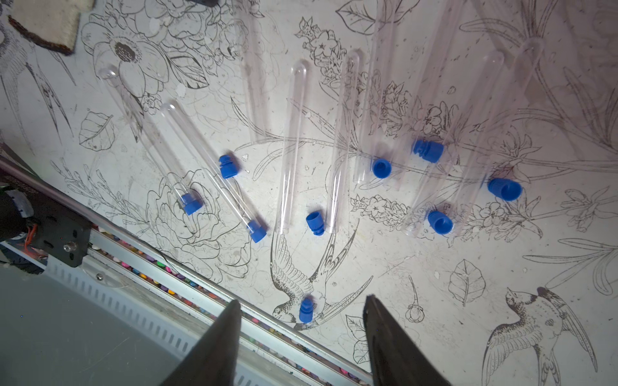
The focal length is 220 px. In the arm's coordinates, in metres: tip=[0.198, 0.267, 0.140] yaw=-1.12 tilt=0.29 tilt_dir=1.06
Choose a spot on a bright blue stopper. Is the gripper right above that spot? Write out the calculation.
Bright blue stopper: pixel (314, 219)
Going straight down, the gripper lands at: (327, 212)
Gap right in the picture ≈ -0.012 m
Gap up in the picture ≈ -0.003 m
Picture right, in the arm's axes = (cos(yaw), sin(yaw)) = (cos(-1.12), sin(-1.12)) = (0.436, -0.900)
Picture up, in the arm's axes = (-sin(yaw), cos(yaw)) = (0.900, 0.436)
Move = gap right * picture right + gap up * picture up = -0.012 * (0.436, -0.900) + (-0.003) * (0.900, 0.436) = (-0.008, 0.009) m
Goal = tip + move = (0.198, 0.267) + (-0.008, 0.009) = (0.190, 0.276) m
Length of the move = sqrt((-0.008)^2 + 0.009^2) = 0.012 m
Lined up (within 0.02 m)? 0.012 < 0.02, so yes
